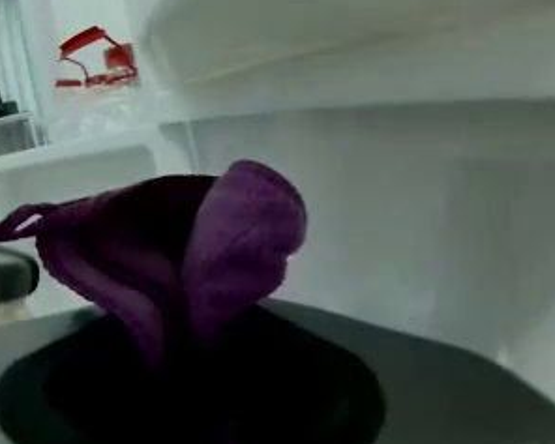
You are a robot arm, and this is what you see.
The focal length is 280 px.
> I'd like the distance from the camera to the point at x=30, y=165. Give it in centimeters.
around 22.8 cm
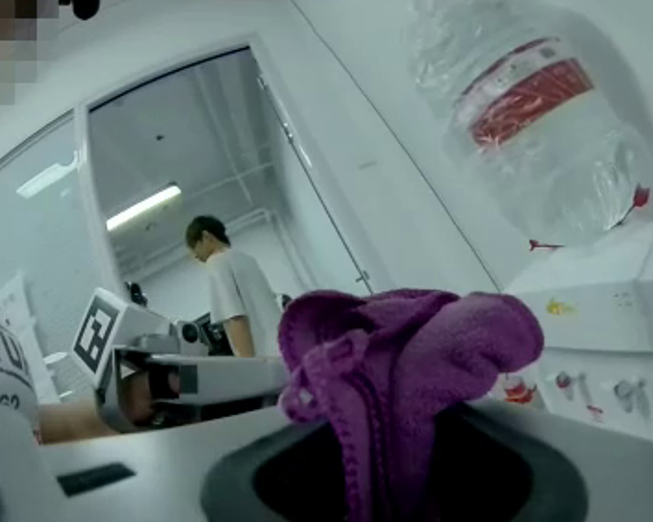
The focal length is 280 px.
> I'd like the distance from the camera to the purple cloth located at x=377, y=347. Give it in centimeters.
around 8.8 cm
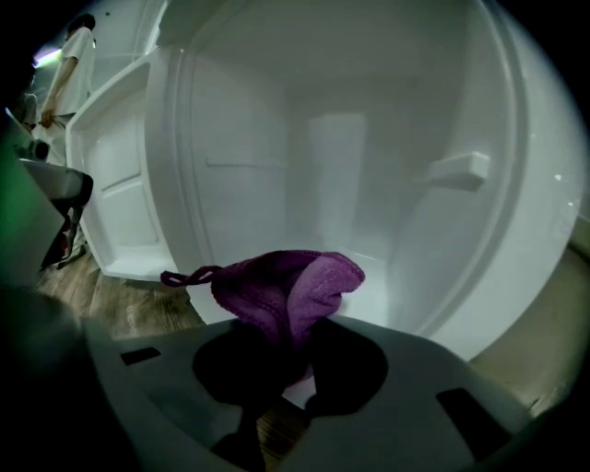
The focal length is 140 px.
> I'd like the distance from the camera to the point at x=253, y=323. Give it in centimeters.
around 7.8 cm
